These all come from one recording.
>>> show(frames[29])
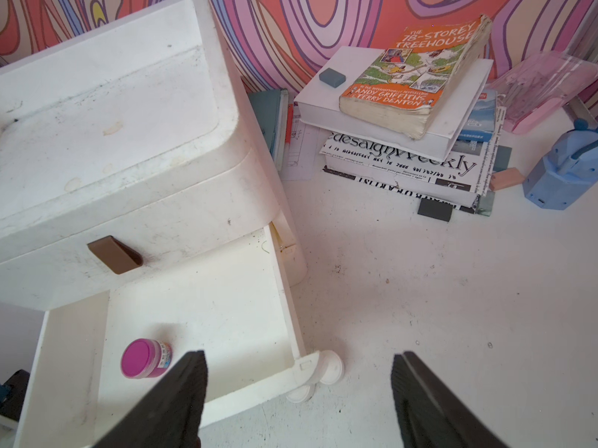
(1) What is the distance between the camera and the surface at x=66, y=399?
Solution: Approximately 255 millimetres
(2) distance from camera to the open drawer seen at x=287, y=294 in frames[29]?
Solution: Approximately 230 millimetres
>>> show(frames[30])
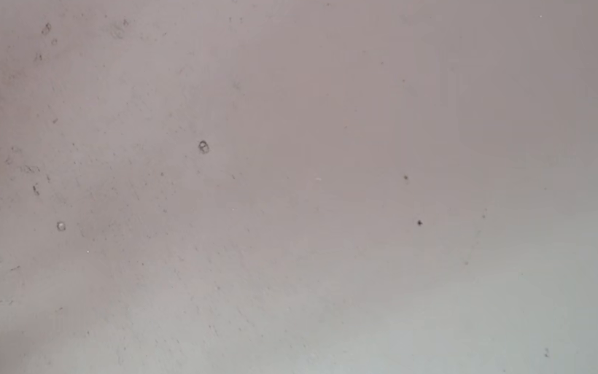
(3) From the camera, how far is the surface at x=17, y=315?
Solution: Approximately 201 millimetres
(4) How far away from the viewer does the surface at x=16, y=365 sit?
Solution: Approximately 197 millimetres
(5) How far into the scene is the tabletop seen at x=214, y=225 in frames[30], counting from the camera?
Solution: Approximately 228 millimetres
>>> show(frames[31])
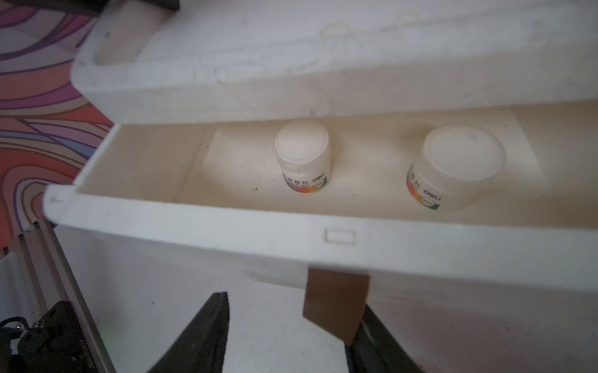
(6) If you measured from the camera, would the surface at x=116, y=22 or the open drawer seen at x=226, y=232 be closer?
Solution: The open drawer seen at x=226, y=232
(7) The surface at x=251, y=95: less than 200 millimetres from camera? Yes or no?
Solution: Yes
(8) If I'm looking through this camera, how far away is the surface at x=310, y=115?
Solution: Approximately 87 millimetres
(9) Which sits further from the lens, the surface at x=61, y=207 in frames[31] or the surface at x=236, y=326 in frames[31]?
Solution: The surface at x=236, y=326 in frames[31]
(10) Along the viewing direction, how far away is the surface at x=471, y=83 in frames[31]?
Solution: Approximately 67 millimetres
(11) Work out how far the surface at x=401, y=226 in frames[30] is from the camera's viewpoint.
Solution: Approximately 246 millimetres
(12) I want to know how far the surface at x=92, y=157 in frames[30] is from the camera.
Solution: Approximately 222 millimetres
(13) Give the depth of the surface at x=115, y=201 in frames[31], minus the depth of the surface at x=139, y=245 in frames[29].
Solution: -122 millimetres
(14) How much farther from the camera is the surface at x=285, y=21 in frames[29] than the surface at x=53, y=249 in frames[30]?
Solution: 278 millimetres
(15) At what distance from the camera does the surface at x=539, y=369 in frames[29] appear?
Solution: Approximately 265 millimetres
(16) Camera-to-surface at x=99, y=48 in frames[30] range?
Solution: Approximately 232 millimetres
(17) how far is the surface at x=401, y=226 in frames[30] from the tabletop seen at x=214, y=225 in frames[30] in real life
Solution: Approximately 83 millimetres
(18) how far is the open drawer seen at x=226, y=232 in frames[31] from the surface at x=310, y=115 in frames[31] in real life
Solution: Approximately 55 millimetres
